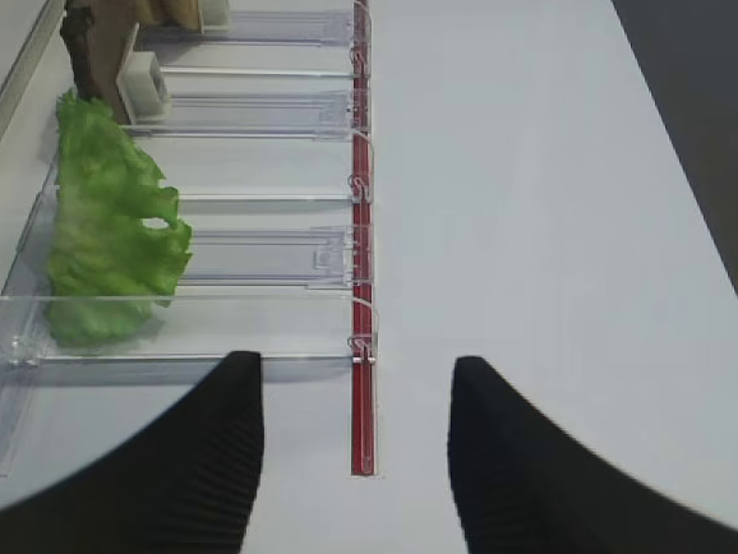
Find the depth of the red strip near (361, 226).
1. 62.9 cm 2. 36.1 cm 3. 190.9 cm 4. 109.6 cm
2.
Find the depth of the lettuce near (107, 226).
1. 15.7 cm 2. 28.2 cm 3. 50.4 cm 4. 8.8 cm
2.
Find the depth of the spot at pixel (192, 190).
1. 37.4 cm 2. 66.2 cm
1.
Find the depth of the spot at pixel (438, 197).
1. 25.3 cm 2. 37.7 cm
2.
Find the depth of the spot at pixel (682, 388).
1. 31.1 cm 2. 62.2 cm 3. 15.5 cm 4. 124.5 cm
1.
